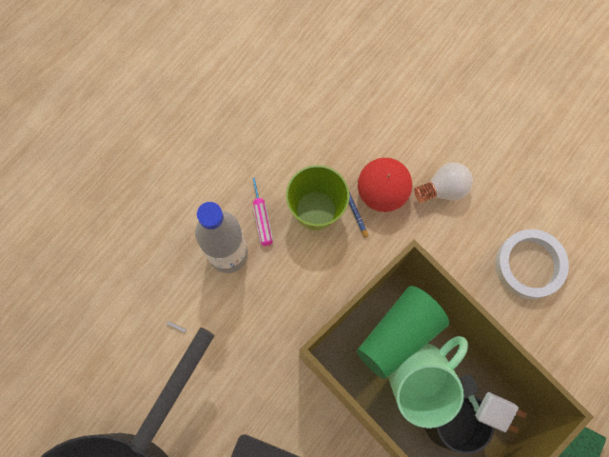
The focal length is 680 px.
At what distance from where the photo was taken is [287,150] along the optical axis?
1073 mm

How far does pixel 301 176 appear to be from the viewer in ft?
3.25

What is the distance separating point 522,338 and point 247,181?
47.5 centimetres

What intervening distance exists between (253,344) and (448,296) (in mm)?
292

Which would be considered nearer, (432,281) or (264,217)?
(432,281)

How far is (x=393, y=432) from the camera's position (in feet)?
3.18

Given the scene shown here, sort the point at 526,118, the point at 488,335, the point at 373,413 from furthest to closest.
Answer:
the point at 526,118, the point at 373,413, the point at 488,335

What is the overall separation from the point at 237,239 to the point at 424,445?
1.299 feet

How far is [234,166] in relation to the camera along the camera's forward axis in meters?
1.07

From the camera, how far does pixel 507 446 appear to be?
0.97 meters

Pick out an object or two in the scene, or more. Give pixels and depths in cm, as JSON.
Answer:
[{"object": "cup", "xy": [402, 331], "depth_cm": 84.0}, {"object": "bottle", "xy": [221, 238], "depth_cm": 86.2}]

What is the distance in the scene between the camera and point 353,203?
1045 mm

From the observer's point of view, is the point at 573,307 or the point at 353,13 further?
the point at 353,13

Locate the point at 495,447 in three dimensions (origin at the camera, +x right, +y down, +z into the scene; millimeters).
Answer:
(269, 310, 967)

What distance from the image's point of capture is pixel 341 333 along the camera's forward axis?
1.00 metres

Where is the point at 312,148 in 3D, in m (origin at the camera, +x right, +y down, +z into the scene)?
(0.013, -0.126, 1.074)

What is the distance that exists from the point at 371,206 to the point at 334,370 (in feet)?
0.81

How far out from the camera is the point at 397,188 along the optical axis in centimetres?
98.6
